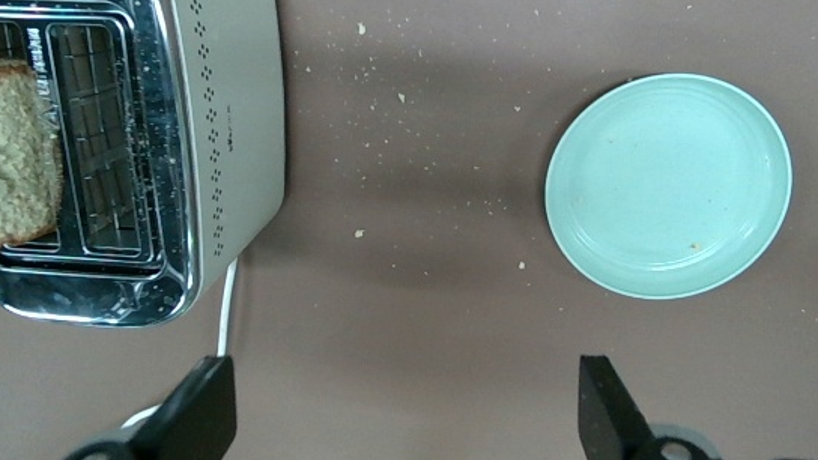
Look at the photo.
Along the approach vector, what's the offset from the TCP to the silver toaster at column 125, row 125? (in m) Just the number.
0.170
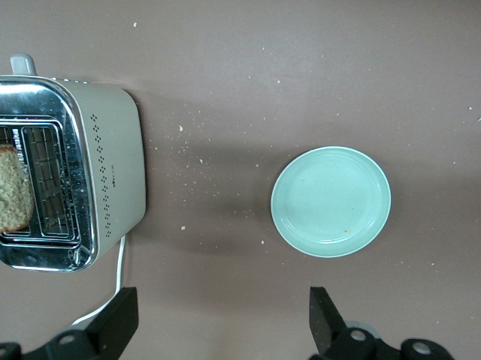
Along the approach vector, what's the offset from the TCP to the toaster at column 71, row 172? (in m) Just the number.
0.183
